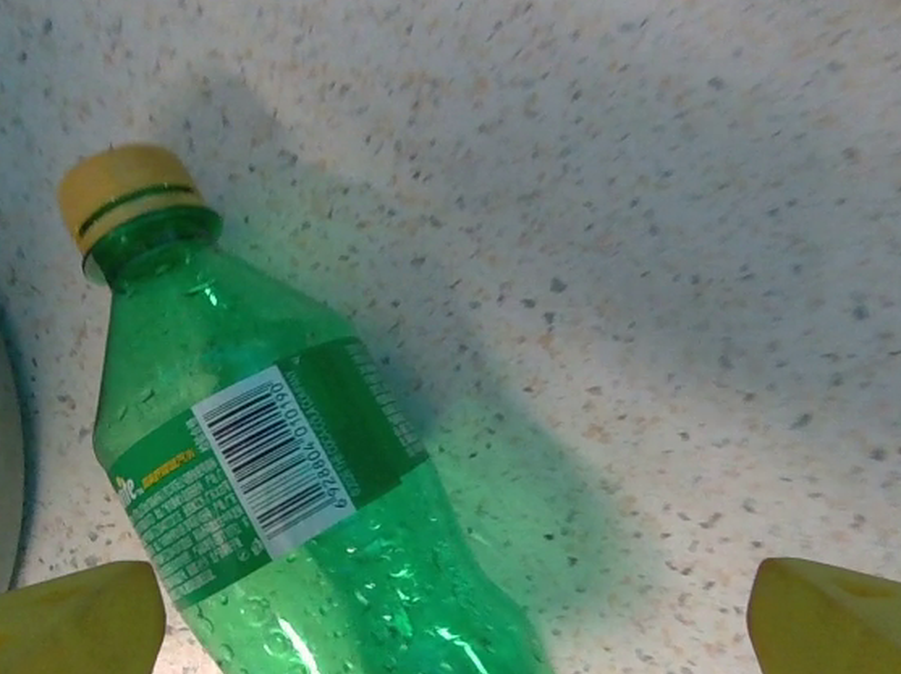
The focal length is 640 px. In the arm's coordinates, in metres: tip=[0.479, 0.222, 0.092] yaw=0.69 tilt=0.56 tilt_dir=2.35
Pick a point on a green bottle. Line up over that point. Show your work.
Green bottle: at (313, 513)
Where the gripper would land: (463, 545)
Gap right in the image ~ -0.026 m
Gap up in the image ~ 0.010 m
Image right, in the arm's axes = (cos(yaw), sin(yaw)) = (cos(0.69), sin(0.69)) = (0.771, 0.637)
Image up, in the arm's axes = (-sin(yaw), cos(yaw)) = (-0.637, 0.771)
Move = gap right * image right + gap up * image up = -0.026 * (0.771, 0.637) + 0.010 * (-0.637, 0.771) = (-0.026, -0.009) m
Target = tip + move = (0.479, 0.222) + (-0.026, -0.009) = (0.453, 0.213) m
Distance to move = sqrt((-0.026)**2 + (-0.009)**2) = 0.028 m
Lined up before moving (within 0.02 m)? 0.028 >= 0.02, so no
